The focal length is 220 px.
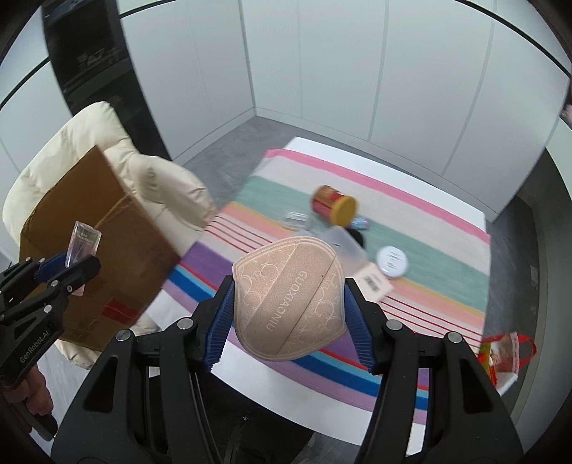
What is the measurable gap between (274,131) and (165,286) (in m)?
1.300

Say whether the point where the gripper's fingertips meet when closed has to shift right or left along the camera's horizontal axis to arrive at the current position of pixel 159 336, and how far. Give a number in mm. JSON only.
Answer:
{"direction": "left", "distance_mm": 52}

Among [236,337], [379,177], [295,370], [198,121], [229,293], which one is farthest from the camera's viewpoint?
[198,121]

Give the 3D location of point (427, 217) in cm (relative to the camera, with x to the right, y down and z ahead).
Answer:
(29.0, -1.6, 38.7)

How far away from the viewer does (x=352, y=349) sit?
0.878 feet

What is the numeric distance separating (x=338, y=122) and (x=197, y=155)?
0.915 meters

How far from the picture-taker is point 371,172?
0.466 meters

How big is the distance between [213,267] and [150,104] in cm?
104.3

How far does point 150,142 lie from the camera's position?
98.7 centimetres

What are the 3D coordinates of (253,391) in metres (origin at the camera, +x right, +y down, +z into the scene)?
(-0.046, 0.232, 0.240)

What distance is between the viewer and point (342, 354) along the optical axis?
26.5 centimetres

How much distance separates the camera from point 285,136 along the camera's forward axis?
135.3cm

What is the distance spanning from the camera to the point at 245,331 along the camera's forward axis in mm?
99

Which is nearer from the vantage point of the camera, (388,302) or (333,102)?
(388,302)

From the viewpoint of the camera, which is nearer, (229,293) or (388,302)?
(229,293)

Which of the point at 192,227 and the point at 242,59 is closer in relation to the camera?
the point at 192,227

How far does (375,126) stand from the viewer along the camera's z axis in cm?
104.6

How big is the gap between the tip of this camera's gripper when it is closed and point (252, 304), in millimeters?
31

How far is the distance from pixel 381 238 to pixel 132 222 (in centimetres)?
40.6

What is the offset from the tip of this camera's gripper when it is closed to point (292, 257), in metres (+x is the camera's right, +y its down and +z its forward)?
(0.002, -0.020, -0.016)

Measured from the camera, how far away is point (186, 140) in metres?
1.189

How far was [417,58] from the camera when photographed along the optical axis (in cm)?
61.9

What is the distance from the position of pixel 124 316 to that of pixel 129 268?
0.387ft

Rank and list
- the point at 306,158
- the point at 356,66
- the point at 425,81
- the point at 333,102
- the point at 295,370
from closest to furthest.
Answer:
the point at 295,370
the point at 306,158
the point at 425,81
the point at 356,66
the point at 333,102

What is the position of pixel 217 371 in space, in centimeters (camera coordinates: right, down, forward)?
(-10.2, 21.3, 25.7)

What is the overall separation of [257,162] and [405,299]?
1.089m

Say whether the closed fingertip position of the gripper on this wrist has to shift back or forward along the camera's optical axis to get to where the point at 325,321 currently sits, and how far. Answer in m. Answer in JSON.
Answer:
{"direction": "back", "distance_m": 0.028}
